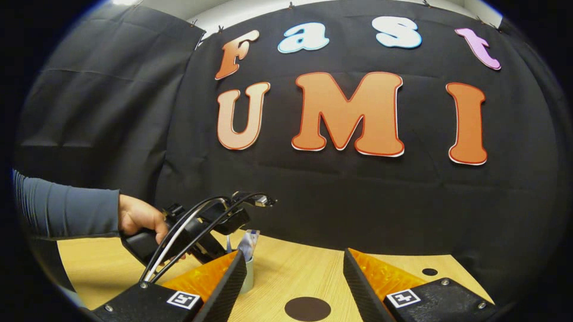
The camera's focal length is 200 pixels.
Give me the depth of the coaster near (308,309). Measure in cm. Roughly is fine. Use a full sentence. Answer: The coaster near (308,309) appears at a camera distance of 26 centimeters.
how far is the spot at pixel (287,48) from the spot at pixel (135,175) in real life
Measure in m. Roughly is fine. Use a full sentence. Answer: The distance of the spot at pixel (135,175) from the spot at pixel (287,48) is about 0.96 meters.
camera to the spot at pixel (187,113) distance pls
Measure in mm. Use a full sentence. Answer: Along the camera's viewing axis, the spot at pixel (187,113) is 852 millimeters out.
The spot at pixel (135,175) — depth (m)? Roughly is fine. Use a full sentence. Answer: The depth of the spot at pixel (135,175) is 0.71 meters.
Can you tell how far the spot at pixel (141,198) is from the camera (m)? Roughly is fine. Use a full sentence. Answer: From where the picture was taken, the spot at pixel (141,198) is about 0.72 meters away.
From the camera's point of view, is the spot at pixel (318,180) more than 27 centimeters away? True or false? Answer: True
